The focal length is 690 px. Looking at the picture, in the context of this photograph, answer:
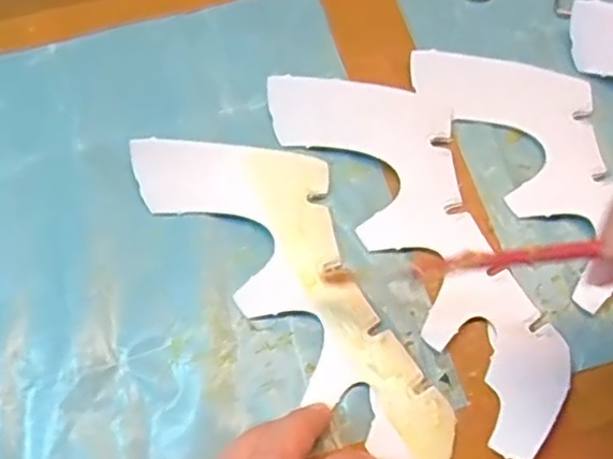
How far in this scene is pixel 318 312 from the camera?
0.313 m

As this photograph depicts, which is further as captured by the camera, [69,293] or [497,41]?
[497,41]

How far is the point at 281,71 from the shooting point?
375mm

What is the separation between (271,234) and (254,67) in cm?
9.9

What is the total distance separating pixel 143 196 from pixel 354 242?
0.106 meters

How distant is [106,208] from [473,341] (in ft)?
0.617

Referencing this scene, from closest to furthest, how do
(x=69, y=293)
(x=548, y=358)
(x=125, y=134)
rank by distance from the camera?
(x=548, y=358) < (x=69, y=293) < (x=125, y=134)

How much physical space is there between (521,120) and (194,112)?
169 mm

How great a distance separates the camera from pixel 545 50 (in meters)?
0.370

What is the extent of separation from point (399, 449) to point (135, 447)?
0.370ft

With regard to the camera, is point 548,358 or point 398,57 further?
point 398,57

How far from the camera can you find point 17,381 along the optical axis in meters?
0.316

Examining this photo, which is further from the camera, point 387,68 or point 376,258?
point 387,68

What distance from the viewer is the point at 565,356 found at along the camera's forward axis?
30.0cm

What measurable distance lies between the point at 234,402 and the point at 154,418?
1.38 inches

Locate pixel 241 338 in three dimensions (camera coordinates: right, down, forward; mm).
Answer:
(-30, 50, 318)

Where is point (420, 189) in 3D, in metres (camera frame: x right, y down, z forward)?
(0.056, -0.020, 0.339)

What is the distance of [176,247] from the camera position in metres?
0.339

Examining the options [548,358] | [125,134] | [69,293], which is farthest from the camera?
[125,134]

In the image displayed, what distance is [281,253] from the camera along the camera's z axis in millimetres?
327

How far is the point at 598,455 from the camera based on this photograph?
0.282 m

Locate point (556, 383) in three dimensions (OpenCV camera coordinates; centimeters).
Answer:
(11.1, 6.8, 29.4)

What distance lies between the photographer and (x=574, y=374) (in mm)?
299
